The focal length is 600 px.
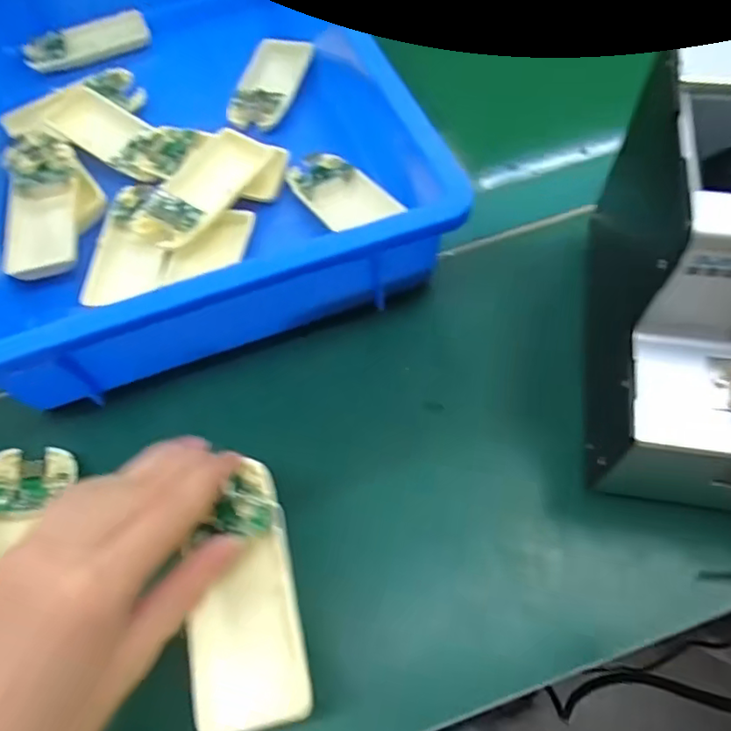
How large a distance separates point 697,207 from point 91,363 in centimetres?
29.5

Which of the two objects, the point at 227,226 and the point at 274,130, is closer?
the point at 227,226

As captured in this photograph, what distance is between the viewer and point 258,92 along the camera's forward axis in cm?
46.8

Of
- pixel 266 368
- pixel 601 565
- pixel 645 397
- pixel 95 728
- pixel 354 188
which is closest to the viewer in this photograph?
pixel 95 728

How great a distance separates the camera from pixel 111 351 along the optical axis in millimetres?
322

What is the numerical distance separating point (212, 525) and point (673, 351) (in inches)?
8.49

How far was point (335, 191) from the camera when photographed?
42.0 centimetres

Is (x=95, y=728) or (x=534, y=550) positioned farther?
(x=534, y=550)

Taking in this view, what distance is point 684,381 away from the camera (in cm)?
25.9

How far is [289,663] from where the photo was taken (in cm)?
22.9

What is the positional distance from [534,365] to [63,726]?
28.3 cm

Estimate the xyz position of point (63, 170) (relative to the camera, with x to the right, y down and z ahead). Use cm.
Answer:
(-21.1, -13.6, 41.8)

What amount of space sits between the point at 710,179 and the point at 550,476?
0.18 meters

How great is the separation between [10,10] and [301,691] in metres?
0.59

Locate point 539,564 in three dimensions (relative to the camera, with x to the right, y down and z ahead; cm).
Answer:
(9.1, 10.4, 31.2)

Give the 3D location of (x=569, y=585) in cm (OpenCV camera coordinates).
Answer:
(10.4, 11.3, 30.7)

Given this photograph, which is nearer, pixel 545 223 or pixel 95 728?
pixel 95 728

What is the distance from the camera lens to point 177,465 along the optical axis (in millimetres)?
252

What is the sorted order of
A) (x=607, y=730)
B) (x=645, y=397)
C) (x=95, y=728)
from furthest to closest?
(x=607, y=730), (x=645, y=397), (x=95, y=728)

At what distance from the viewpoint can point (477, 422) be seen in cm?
33.6

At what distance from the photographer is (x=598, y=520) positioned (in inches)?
12.21

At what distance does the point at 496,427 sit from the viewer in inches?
13.13
